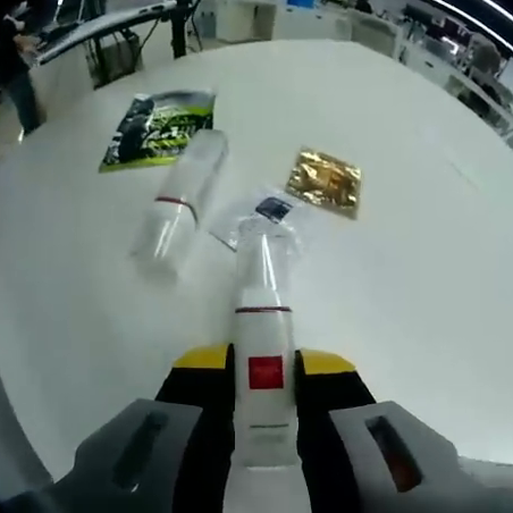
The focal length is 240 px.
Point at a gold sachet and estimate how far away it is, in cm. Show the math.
Pixel: (324, 179)
Opposite edges: (291, 169), (358, 194)
Apparent size = √((358 - 291)² + (194 - 169)²) = 72 px
True size ≈ 6.5 cm
Distance from the camera = focal length × true size / apparent size = 240 × 6.5 / 72 = 21.7 cm
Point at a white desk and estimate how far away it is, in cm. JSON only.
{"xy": [453, 263], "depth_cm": 17.9}
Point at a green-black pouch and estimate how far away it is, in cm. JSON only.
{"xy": [160, 127], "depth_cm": 22.5}
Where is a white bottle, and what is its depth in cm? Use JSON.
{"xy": [263, 343], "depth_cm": 10.2}
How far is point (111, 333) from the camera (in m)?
0.125
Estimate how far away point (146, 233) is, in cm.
14.4
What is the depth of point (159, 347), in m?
0.126
